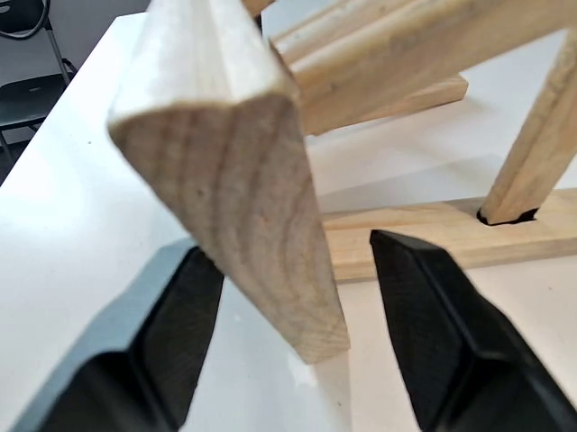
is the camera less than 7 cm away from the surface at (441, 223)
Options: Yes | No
No
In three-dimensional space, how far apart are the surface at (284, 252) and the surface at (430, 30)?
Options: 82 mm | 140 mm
82 mm
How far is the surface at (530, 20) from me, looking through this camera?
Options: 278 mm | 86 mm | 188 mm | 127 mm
86 mm
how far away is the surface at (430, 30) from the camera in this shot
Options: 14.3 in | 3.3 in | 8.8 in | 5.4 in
3.3 in
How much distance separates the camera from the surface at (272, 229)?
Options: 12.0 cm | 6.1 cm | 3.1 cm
6.1 cm
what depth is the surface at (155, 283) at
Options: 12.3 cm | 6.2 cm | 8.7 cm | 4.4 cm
6.2 cm
